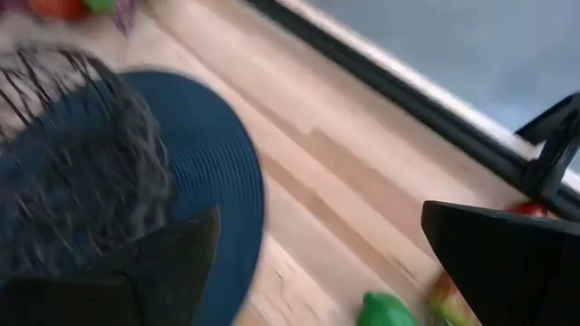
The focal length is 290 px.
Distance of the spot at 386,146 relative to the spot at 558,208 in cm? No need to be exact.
15 cm
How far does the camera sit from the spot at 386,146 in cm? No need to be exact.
30 cm
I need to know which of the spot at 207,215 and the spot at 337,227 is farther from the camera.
the spot at 337,227
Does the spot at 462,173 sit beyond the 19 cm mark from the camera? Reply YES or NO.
YES
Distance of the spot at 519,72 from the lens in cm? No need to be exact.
29 cm
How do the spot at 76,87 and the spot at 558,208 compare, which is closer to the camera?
the spot at 558,208
